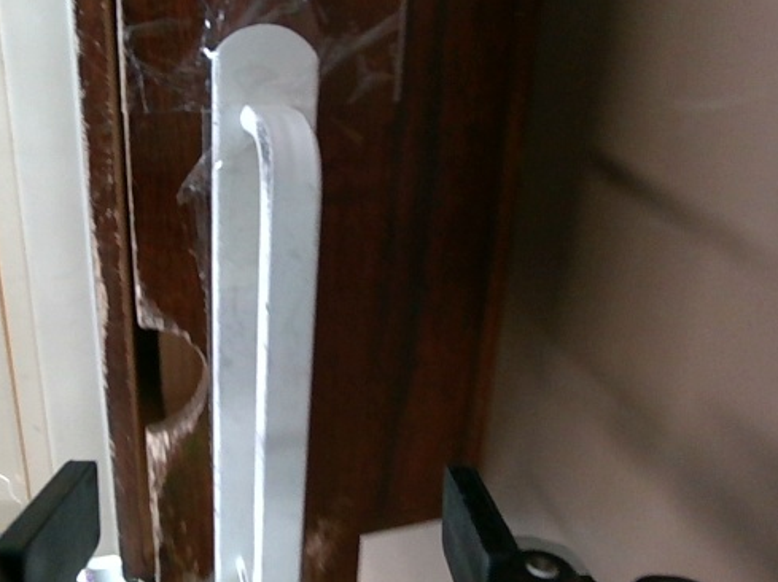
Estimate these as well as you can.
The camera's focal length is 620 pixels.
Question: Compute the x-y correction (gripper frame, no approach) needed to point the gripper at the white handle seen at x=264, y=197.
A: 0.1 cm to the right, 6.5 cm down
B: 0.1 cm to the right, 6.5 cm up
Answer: B

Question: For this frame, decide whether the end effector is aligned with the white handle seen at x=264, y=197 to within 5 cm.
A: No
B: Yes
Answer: A

